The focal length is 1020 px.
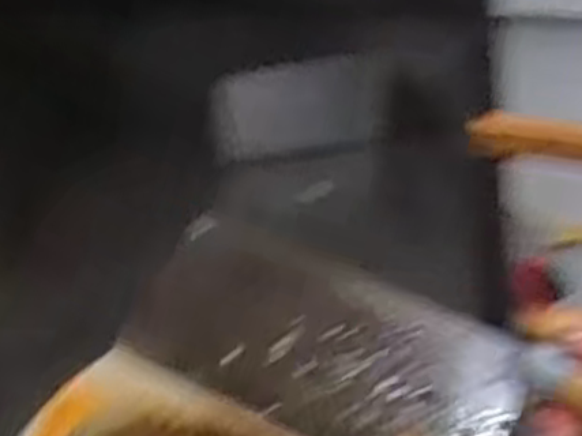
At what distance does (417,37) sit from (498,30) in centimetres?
7.8

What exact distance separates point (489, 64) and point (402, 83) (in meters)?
0.262

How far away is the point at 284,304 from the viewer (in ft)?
1.399

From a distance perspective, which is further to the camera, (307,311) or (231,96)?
(231,96)

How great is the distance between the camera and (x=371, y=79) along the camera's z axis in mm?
731

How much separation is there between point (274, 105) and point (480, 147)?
0.143 metres

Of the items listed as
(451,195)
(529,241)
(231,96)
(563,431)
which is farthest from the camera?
(529,241)

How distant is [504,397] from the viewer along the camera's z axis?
1.309ft

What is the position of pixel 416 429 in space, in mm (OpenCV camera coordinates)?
(49, 83, 396)

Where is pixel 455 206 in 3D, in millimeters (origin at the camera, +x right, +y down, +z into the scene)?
(126, -8, 805)

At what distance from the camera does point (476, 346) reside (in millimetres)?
414

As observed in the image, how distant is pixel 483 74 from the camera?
3.232ft

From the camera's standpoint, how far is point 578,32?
972 mm

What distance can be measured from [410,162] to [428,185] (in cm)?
2.6

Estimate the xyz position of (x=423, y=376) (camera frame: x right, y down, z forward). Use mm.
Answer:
(52, 63, 407)

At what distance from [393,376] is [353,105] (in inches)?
14.15

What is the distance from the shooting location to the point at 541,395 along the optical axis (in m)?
0.398

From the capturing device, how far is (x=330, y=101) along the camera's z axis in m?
0.732

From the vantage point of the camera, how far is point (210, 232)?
44.7 cm

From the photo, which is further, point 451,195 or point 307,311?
point 451,195

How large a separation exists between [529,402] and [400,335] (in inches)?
2.22

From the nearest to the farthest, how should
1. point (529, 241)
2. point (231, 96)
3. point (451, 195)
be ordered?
point (231, 96)
point (451, 195)
point (529, 241)
